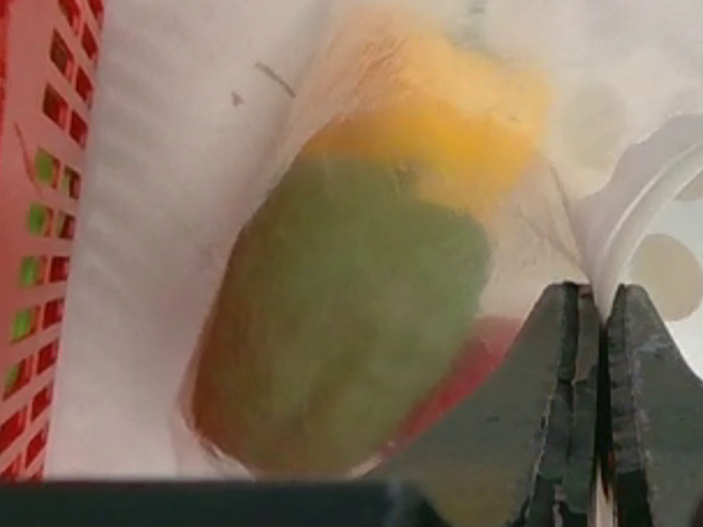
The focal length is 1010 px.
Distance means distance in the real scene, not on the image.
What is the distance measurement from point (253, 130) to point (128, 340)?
0.089 m

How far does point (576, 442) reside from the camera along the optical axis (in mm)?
91

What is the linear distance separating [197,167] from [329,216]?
11.8cm

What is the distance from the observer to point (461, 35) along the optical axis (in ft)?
1.234

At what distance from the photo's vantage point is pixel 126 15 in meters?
0.401

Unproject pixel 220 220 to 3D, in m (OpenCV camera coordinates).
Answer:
(-0.046, -0.017, 0.404)

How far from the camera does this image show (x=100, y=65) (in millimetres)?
402

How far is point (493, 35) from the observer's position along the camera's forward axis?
0.380 meters

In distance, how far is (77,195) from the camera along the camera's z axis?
39.0 centimetres

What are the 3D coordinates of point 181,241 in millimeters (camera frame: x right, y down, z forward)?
(-60, -9, 403)

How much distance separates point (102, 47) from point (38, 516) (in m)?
0.382

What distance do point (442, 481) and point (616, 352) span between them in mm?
38

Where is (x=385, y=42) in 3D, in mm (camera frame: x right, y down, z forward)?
(13, -83, 382)

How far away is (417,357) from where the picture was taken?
283 millimetres

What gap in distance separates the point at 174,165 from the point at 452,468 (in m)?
0.334

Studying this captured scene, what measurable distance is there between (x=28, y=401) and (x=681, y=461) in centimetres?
27.4

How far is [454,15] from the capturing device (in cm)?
38.6

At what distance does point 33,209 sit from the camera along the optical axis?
293 mm
